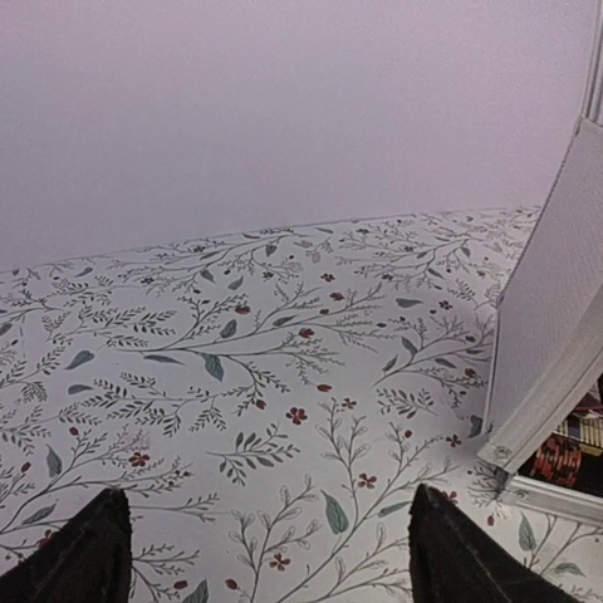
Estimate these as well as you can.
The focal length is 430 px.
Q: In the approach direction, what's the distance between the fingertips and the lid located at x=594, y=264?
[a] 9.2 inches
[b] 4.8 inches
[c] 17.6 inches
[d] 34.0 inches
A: [b] 4.8 inches
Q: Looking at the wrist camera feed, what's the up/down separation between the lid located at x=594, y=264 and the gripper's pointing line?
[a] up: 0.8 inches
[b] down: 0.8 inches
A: [a] up: 0.8 inches
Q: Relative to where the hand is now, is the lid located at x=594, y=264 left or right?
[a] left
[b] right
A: [b] right
